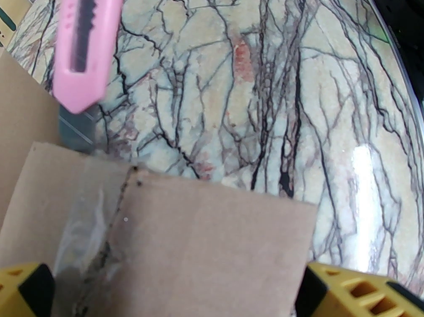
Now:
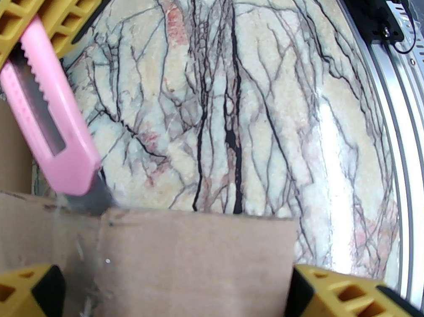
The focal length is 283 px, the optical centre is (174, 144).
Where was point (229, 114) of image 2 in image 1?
[286, 156]
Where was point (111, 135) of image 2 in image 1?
[165, 159]
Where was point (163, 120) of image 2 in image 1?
[221, 153]
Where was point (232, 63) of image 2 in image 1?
[294, 106]
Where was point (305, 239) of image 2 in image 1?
hidden
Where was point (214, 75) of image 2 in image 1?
[276, 116]
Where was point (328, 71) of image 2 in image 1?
[382, 124]
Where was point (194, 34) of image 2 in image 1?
[260, 72]
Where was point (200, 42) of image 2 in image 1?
[266, 81]
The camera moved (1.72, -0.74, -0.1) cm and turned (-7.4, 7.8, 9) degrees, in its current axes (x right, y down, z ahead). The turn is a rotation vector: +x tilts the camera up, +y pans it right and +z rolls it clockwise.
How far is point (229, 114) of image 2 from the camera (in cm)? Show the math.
In image 1: (286, 156)
Lens distortion: too large to triangulate
Depth ≈ 26.6 cm
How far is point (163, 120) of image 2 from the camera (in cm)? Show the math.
In image 1: (221, 153)
Lens distortion: small
Corrected for the turn = (221, 153) rotated by (7.4, -7.8, -9) degrees = (180, 112)
Parallax in x = 180 - 163 = 17 px
Pixels from centre = 180 - 174 = 6 px
Depth = (focal length * move right - pixels from centre * move ahead) / parallax = (283 * 1.72 - 6 * (-0.1)) / 17 = (486.76 - (-0.6)) / 17 = 487.36 / 17 = 28.7 cm
